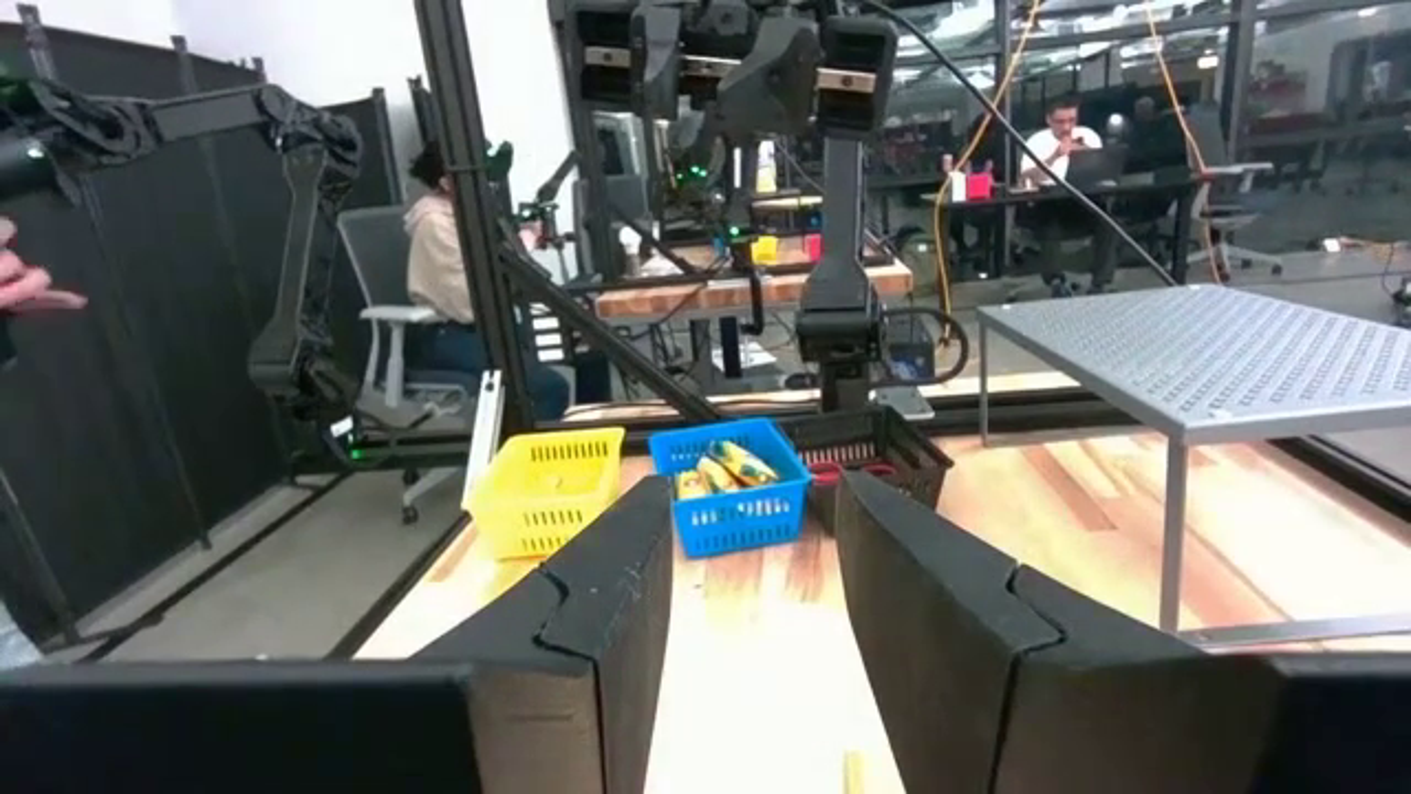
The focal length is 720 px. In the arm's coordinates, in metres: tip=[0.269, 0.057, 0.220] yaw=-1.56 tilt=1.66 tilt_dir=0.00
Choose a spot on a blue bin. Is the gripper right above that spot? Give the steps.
Blue bin: pixel (739, 490)
Going straight down, the gripper lands: below the image
Gap right in the image ≈ -0.010 m
Gap up in the image ≈ 0.398 m
Image right, in the arm's axes = (cos(yaw), sin(yaw)) = (cos(-1.56), sin(-1.56)) = (0.011, -1.000)
Image up, in the arm's axes = (-sin(yaw), cos(yaw)) = (1.000, 0.011)
Move = gap right · image right + gap up · image up = -0.010 · (0.011, -1.000) + 0.398 · (1.000, 0.011) = (0.398, 0.014) m
Target = tip + move = (0.269, 0.057) + (0.398, 0.014) = (0.667, 0.071) m
Length of the move = √(0.398² + 0.014²) = 0.398 m
Lined up (within 0.02 m)? 0.398 ≥ 0.02, so no
